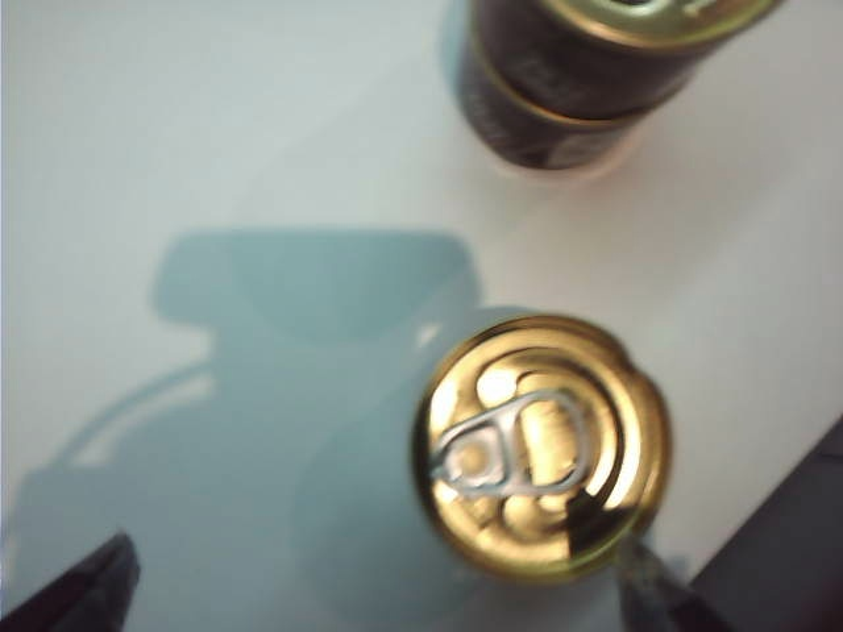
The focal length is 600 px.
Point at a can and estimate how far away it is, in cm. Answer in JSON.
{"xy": [543, 433], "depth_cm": 12.5}
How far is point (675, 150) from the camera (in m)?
0.166
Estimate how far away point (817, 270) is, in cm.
16.6
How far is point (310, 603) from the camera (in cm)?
15.6
